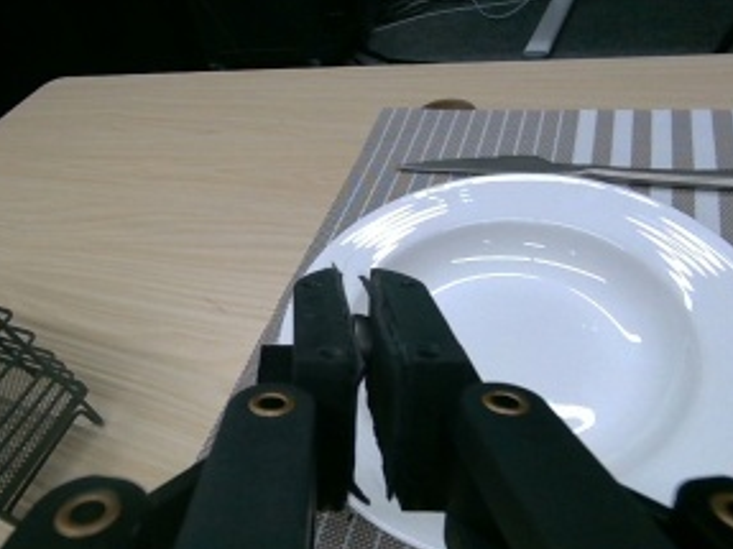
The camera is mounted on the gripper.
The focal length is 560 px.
Estimate the extra distance from the camera to the spot at (448, 98) compared with the spot at (695, 440). (Unit: cm) No need to be exact.
=> Around 25 centimeters deeper.
Estimate the extra distance from the camera to the spot at (52, 277) compared with the spot at (512, 356). (Unit: cm) No need to be exact.
=> Around 12 centimeters deeper.
Estimate the extra distance from the camera to the spot at (305, 174) compared with the spot at (558, 256). (Unit: cm) No need to be exact.
=> Around 12 centimeters deeper.
From the camera, how far is the spot at (611, 289) in cm? No need to be exact.
=> That's 29 centimeters.
